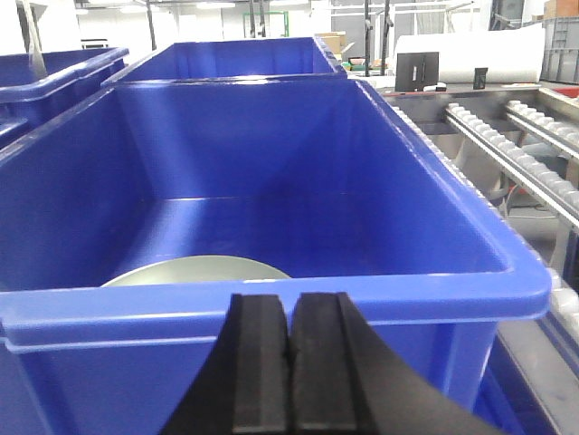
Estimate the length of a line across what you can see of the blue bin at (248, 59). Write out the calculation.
Actual size ≈ 34.3 cm
Endpoints: (133, 64), (333, 56)
Size in pixels = √((333 - 133)² + (64 - 56)²) = 200 px
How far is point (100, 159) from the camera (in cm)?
52.8
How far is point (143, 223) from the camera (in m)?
0.590
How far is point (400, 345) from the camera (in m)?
0.213
